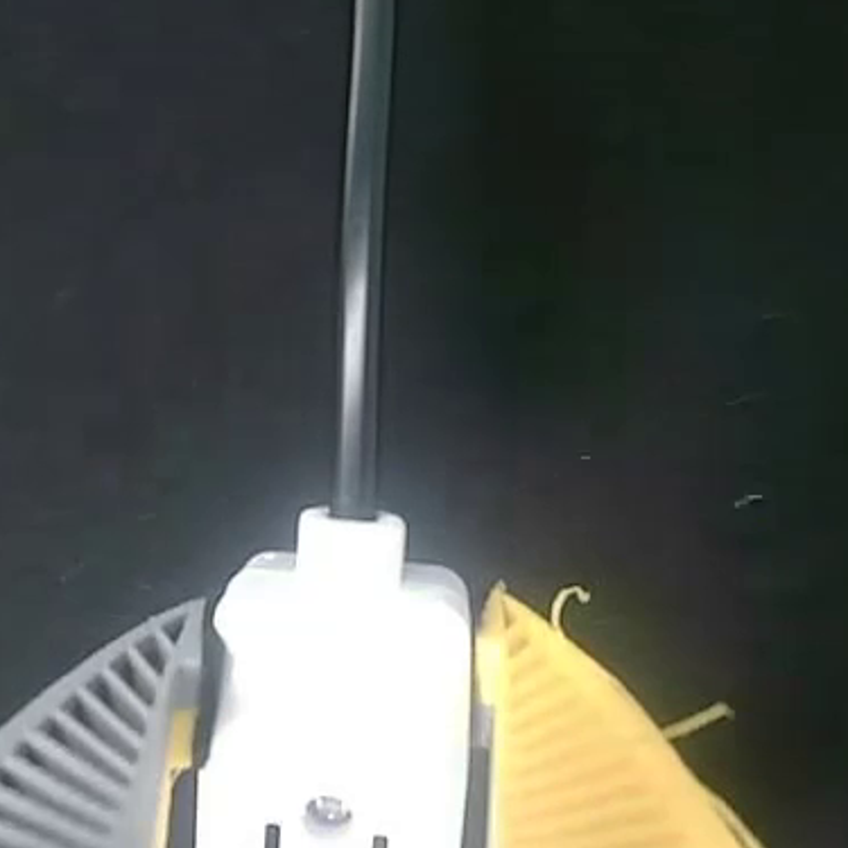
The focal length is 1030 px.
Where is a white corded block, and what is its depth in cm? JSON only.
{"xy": [335, 776], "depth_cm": 12.4}
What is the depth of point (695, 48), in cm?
16.9
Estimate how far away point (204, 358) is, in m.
0.188
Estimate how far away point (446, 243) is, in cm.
18.1
